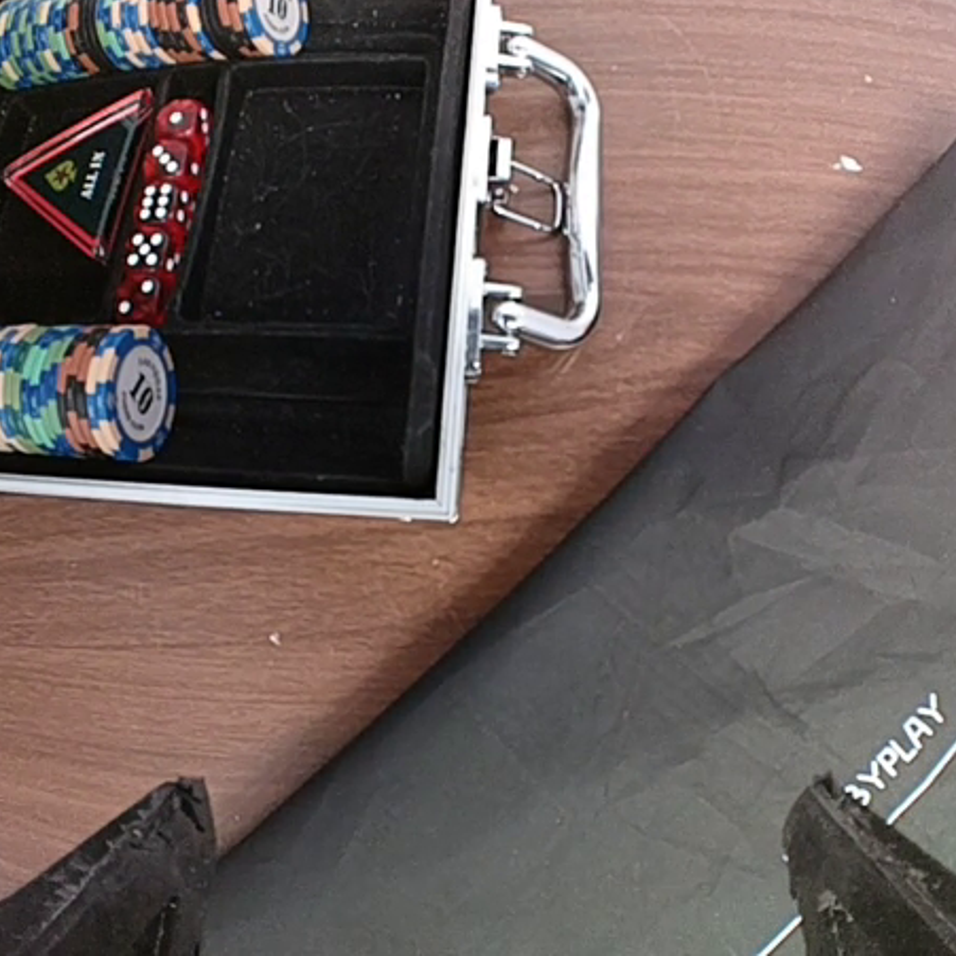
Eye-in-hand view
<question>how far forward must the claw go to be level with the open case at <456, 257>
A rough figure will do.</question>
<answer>0.13 metres in the pointing direction.</answer>
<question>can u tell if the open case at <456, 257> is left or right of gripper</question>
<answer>Looks like left.</answer>
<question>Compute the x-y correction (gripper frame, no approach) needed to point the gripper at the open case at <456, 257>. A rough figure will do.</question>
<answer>The gripper should go 0.01 metres left and 0.06 metres up.</answer>
